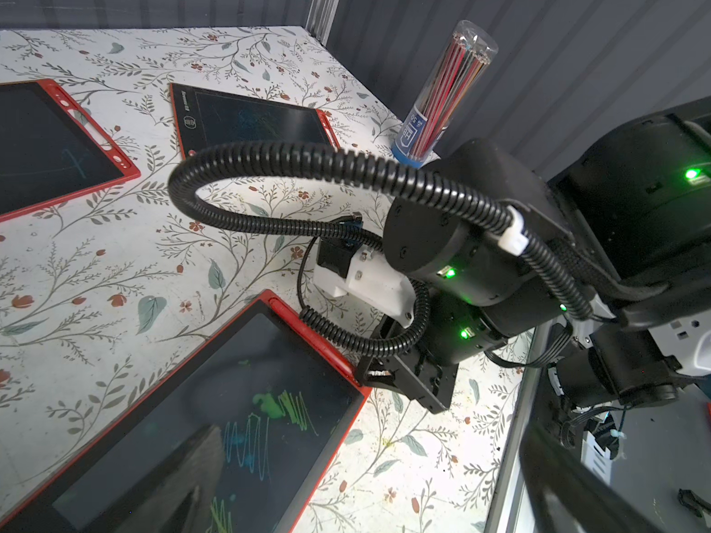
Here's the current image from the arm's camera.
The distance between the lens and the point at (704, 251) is 11 cm.
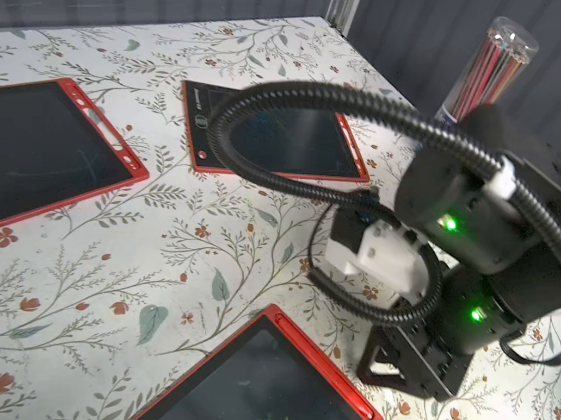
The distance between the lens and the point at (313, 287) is 37 cm.
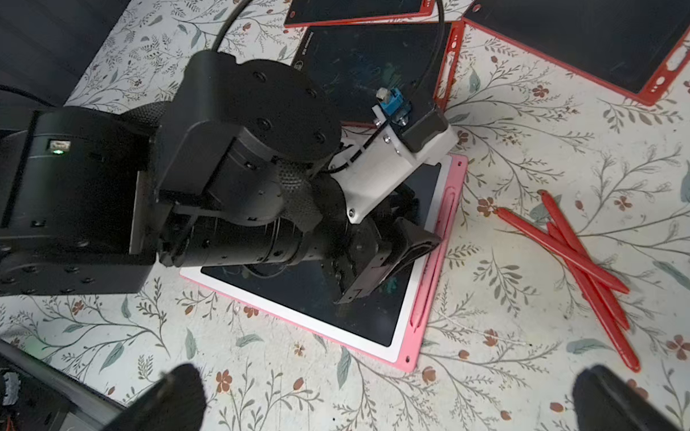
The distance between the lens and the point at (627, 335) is 26 cm.
